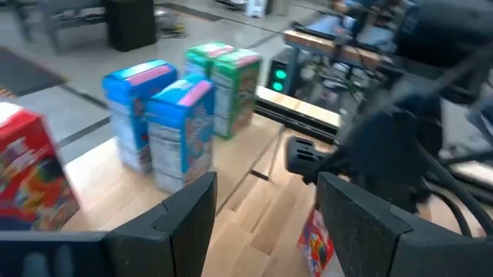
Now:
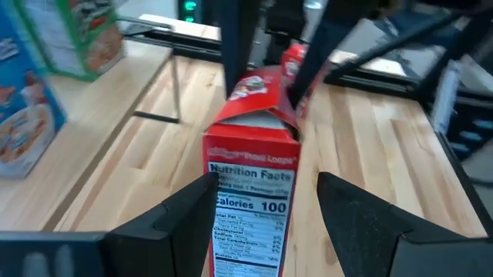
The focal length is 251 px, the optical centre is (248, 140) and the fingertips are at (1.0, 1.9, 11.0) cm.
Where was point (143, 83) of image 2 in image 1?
[261, 149]
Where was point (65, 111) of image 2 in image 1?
[213, 159]
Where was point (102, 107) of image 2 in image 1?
[233, 161]
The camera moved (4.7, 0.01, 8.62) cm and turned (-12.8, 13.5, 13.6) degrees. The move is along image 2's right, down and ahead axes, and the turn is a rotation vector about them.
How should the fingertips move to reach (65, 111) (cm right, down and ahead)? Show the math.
In image 1: (213, 159)
Lens distortion: small
With the camera's turn undone = (213, 159) rotated by (12.8, -13.5, -13.6) degrees = (149, 118)
Shift in x = 149 − 65 = 84 px
Pixels from centre = 149 − 248 = -99 px
Depth = (focal length × move right − pixels from centre × move ahead) ÷ shift = (251 × 4.7 − (-99) × 8.62) ÷ 84 = (1179.7 − (-853.38)) ÷ 84 = 2033.08 ÷ 84 = 24.2 cm
Right of the camera ≈ -17.9 cm
Down from the camera ≈ -2.8 cm
Offset = (right, down, depth) − fingertips = (-17.9, -2.8, 24.2) − (1.0, 1.9, 11.0) = (-18.9, -4.7, 13.2) cm
Between the fingers? no
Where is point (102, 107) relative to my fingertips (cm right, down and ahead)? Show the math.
In image 1: (233, 161)
Lens distortion: small
With the camera's turn undone = (233, 161) rotated by (12.8, -13.5, -13.6) degrees = (171, 115)
Shift in x = 171 − 102 = 69 px
Pixels from centre = 171 − 248 = -77 px
Depth = (focal length × move right − pixels from centre × move ahead) ÷ shift = (251 × 4.7 − (-77) × 8.62) ÷ 69 = (1179.7 − (-663.74)) ÷ 69 = 1843.44 ÷ 69 = 26.7 cm
Right of the camera ≈ -15.7 cm
Down from the camera ≈ -3.6 cm
Offset = (right, down, depth) − fingertips = (-15.7, -3.6, 26.7) − (1.0, 1.9, 11.0) = (-16.7, -5.5, 15.7) cm
Between the fingers? no
